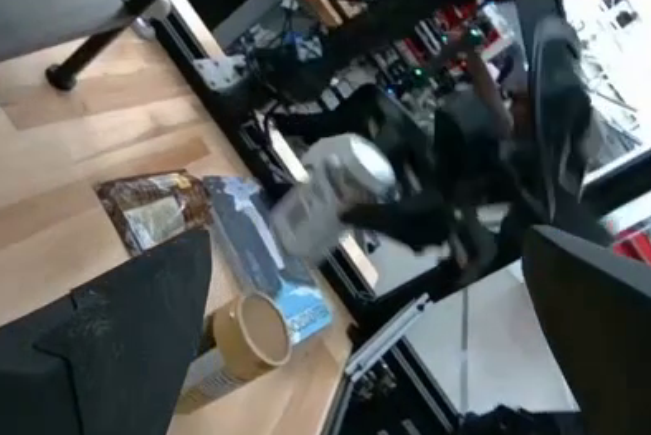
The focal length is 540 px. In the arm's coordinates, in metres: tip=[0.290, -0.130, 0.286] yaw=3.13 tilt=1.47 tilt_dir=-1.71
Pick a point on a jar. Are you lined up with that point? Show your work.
Jar: at (339, 182)
Where the gripper would land, going straight down: below the image
Error right in the image ≈ 0.124 m
Error up in the image ≈ 0.270 m
Image right, in the arm's axes = (cos(yaw), sin(yaw)) = (cos(3.13), sin(3.13)) = (-1.000, 0.012)
Image up, in the arm's axes = (-sin(yaw), cos(yaw)) = (-0.012, -1.000)
Move = error right · image right + error up · image up = 0.124 · (-1.000, 0.012) + 0.270 · (-0.012, -1.000) = (-0.127, -0.269) m
Goal = tip + move = (0.290, -0.130) + (-0.127, -0.269) = (0.163, -0.399) m
Distance to move = √((-0.127)² + (-0.269)²) = 0.297 m
Lined up (within 0.02 m)? 0.297 ≥ 0.02, so no
